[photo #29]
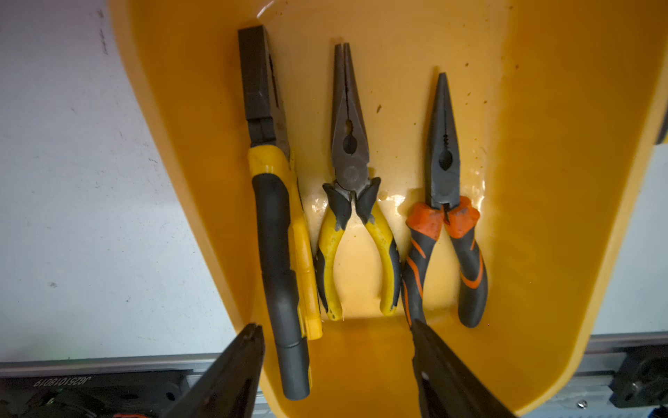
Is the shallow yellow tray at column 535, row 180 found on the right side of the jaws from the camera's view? Yes
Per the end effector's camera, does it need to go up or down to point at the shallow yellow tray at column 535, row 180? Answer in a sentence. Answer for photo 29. It has to go up to point at the shallow yellow tray at column 535, row 180.
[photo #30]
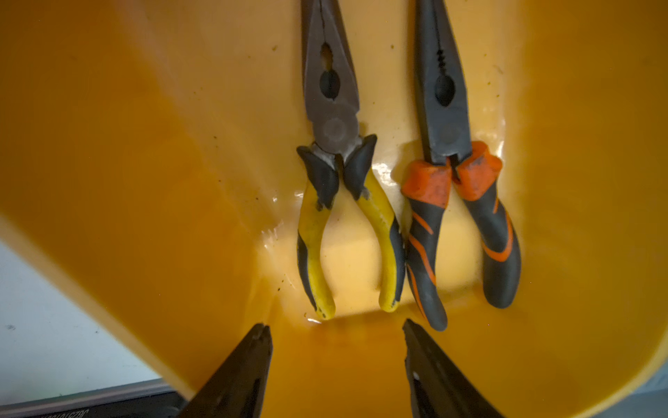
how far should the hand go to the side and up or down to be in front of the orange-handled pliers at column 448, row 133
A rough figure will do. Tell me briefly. Move the gripper 5 cm right and 7 cm up.
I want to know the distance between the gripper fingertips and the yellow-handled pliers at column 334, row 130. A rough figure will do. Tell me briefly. Roughly 8 cm.
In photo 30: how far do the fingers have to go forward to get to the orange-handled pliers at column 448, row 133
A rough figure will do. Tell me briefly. The orange-handled pliers at column 448, row 133 are 4 cm ahead.
